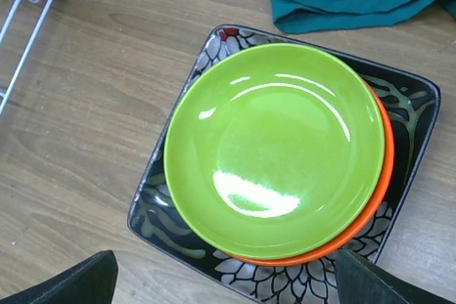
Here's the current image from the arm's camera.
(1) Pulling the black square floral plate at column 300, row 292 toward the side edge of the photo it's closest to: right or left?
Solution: right
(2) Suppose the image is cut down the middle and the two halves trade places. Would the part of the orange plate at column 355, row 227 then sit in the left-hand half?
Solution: yes
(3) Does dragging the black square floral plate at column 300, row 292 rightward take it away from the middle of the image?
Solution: yes
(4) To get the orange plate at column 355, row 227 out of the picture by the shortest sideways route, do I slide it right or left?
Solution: right
